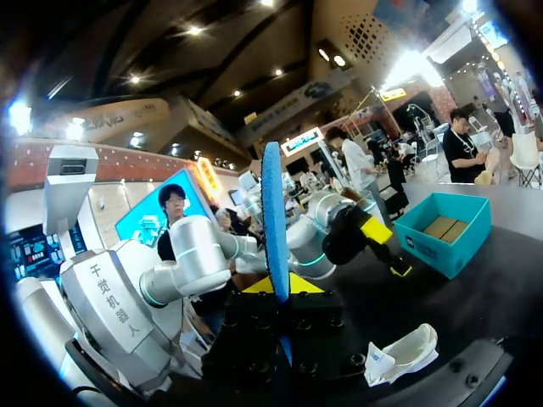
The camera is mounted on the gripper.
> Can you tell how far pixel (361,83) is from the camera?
467.3 cm.
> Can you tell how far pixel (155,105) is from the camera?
300.8 cm.
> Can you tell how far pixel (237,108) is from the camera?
542.2 cm.
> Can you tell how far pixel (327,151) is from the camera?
268.4 cm.
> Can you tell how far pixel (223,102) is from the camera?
476.5 cm.
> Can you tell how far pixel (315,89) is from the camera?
526.8 cm.
